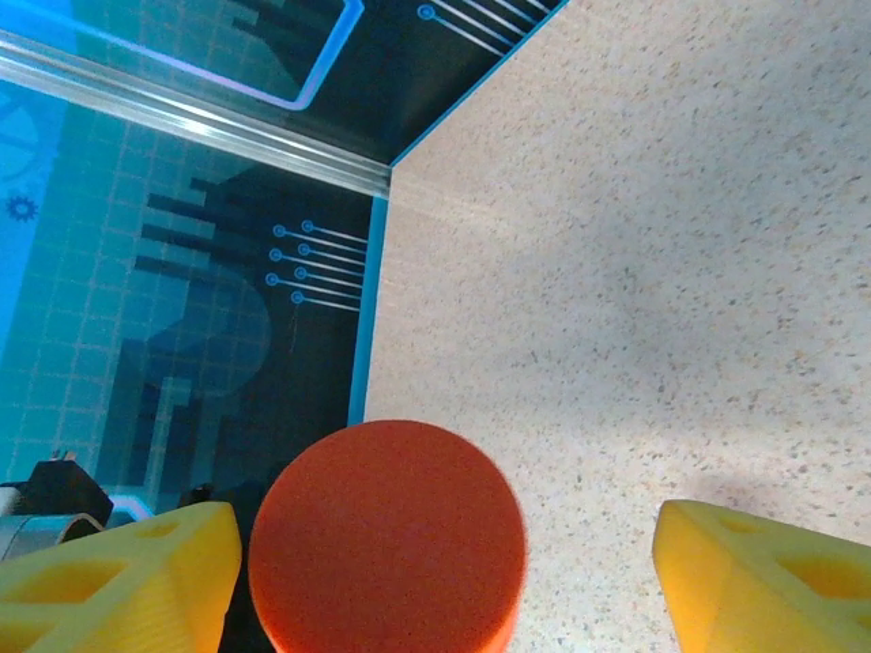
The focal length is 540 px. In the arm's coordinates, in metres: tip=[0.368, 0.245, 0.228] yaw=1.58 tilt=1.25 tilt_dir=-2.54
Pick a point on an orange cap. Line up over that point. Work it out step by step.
Orange cap: pixel (388, 543)
Spot straight below the gripper: (445, 529)
Offset right in the picture ≈ -0.004 m
Offset up in the picture ≈ -0.003 m
Picture right, in the arm's axes = (cos(yaw), sin(yaw)) = (cos(1.58), sin(1.58)) = (-0.009, 1.000)
Picture up, in the arm's axes = (-sin(yaw), cos(yaw)) = (-1.000, -0.009)
Move = offset right × picture right + offset up × picture up = -0.004 × (-0.009, 1.000) + (-0.003) × (-1.000, -0.009) = (0.003, -0.004) m
Goal = tip + move = (0.368, 0.245) + (0.003, -0.004) = (0.371, 0.241) m
Distance to move = √(0.003² + (-0.004)²) = 0.005 m
Lined up before moving (within 0.02 m)? 0.005 < 0.02, so yes
